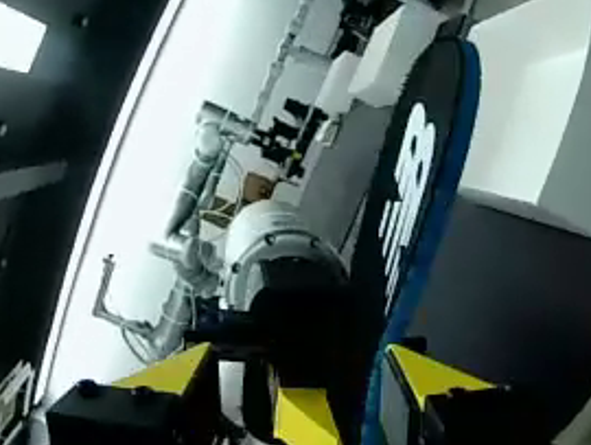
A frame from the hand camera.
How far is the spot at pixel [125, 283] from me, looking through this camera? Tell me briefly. About 4.81 meters from the camera.
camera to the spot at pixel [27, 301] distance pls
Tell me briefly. Approximately 4.80 meters.
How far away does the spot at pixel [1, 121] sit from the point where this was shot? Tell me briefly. Around 3.45 meters.
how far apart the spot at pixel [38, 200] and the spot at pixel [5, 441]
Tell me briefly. Estimated: 2.87 meters.
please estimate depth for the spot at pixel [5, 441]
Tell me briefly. Maybe 4.09 meters.
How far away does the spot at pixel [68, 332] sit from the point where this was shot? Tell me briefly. Around 4.95 meters.
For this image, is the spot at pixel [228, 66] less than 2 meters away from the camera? No.
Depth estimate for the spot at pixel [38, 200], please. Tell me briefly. Depth: 4.62 meters.
